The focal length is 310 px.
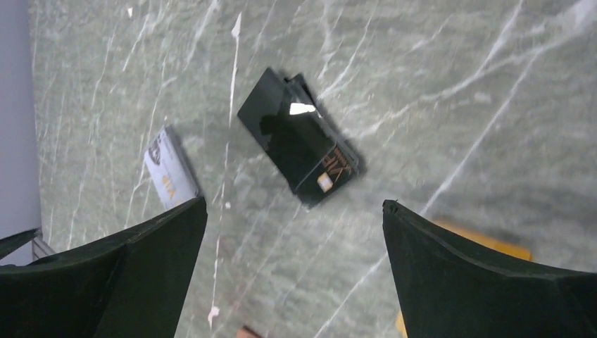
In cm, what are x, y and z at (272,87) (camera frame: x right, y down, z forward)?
(-2.5, -6.3, 24.1)

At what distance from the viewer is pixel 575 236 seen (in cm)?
15.9

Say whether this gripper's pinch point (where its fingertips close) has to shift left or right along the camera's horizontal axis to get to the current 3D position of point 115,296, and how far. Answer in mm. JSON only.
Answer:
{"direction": "left", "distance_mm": 43}

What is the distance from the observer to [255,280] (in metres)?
0.293

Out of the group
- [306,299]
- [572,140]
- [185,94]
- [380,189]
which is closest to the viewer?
[572,140]

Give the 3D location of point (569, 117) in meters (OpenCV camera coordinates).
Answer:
(0.135, -0.025, 0.154)

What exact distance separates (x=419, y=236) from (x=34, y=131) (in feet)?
2.452

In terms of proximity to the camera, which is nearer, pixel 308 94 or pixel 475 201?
pixel 475 201

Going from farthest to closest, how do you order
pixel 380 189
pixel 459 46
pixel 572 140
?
pixel 380 189 → pixel 459 46 → pixel 572 140

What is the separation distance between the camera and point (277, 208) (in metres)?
0.267

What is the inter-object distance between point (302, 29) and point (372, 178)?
124 mm

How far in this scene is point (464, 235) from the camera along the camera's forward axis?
0.185m

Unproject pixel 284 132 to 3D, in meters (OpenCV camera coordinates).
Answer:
(-0.016, -0.027, 0.241)

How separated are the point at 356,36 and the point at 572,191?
0.155 metres

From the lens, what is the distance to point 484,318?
0.064 m

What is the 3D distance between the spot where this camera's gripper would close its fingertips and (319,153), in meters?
0.084

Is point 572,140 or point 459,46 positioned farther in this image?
point 459,46

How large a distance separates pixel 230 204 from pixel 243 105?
10.0 cm

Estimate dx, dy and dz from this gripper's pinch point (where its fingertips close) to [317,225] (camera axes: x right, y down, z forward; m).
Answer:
(0.016, 0.028, 0.098)

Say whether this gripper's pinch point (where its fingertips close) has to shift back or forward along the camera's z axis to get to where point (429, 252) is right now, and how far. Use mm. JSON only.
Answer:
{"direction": "back", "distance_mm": 57}

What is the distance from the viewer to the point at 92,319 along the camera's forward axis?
0.071 m

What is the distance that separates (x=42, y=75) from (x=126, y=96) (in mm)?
274

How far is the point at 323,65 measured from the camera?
226mm

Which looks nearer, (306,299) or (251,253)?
(306,299)

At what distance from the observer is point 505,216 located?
6.87 inches

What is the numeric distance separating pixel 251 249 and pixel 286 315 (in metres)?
0.067

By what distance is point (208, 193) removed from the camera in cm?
31.5
